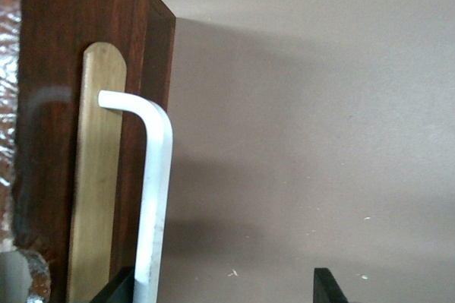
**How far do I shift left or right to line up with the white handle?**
Around 0.031 m left.

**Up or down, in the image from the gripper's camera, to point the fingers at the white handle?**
Move up in the image.

